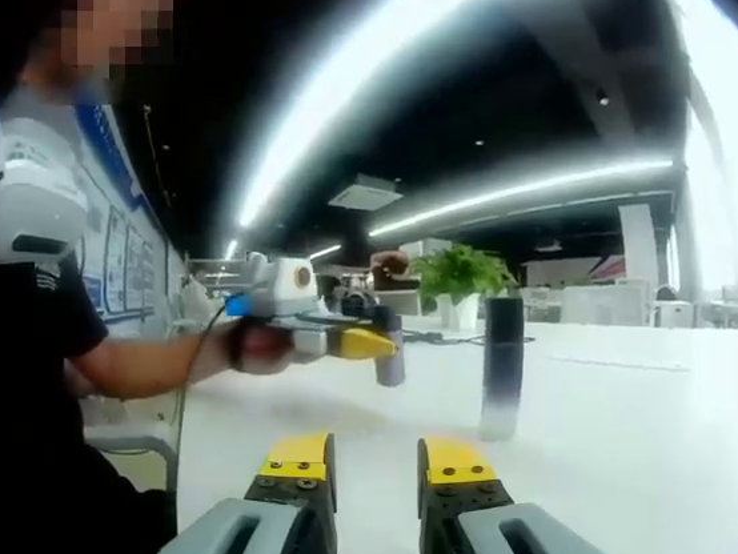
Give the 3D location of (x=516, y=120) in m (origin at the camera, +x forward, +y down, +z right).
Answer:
(2.337, -1.695, 1.495)

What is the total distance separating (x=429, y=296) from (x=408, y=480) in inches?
34.65

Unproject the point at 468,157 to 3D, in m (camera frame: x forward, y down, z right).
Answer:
(3.197, -1.540, 1.224)

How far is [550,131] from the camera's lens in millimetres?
2328

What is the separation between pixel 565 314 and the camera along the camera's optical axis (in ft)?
3.98

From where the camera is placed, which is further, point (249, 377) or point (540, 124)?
point (540, 124)

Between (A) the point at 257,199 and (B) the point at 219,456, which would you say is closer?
(B) the point at 219,456

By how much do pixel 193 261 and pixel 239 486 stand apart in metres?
6.04

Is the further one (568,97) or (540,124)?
(540,124)

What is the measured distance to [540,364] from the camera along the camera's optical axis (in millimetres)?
417

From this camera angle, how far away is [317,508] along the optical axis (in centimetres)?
5.7

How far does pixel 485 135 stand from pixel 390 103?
1.14 metres

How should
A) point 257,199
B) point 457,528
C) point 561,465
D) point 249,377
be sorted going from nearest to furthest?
1. point 457,528
2. point 561,465
3. point 249,377
4. point 257,199

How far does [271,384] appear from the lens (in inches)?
15.18

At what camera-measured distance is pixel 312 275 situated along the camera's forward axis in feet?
1.12

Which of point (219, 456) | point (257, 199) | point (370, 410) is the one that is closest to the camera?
point (219, 456)

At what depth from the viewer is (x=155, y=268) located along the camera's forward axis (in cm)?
370.4

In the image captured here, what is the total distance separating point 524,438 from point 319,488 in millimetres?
206

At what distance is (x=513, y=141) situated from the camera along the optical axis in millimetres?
2699

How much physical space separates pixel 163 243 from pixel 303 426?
17.818ft

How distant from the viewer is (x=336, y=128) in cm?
276.3

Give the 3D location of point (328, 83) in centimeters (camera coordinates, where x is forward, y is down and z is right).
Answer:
(206.3, -173.7, -38.7)

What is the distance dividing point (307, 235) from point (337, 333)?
222.47 inches
